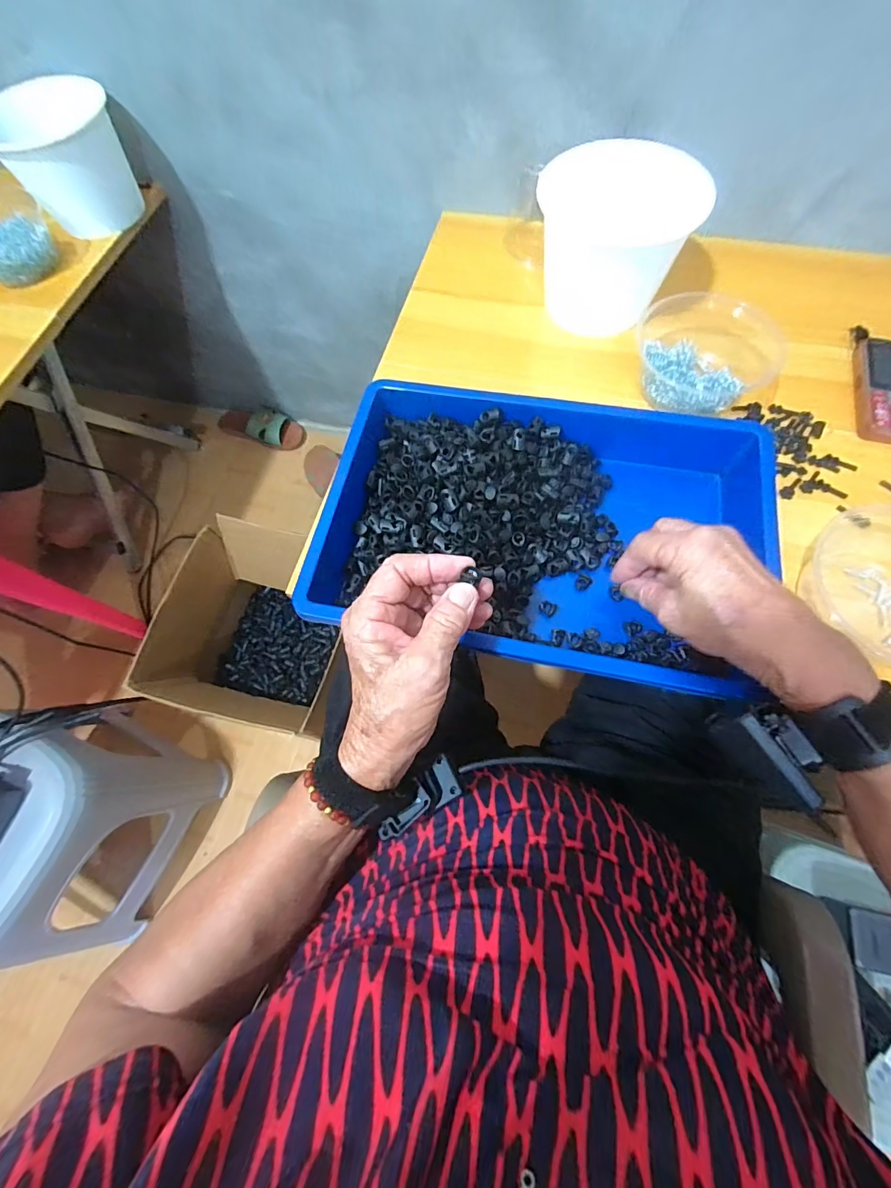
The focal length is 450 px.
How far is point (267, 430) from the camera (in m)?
1.101
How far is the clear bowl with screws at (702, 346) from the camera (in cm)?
45.9
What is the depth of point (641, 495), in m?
0.379
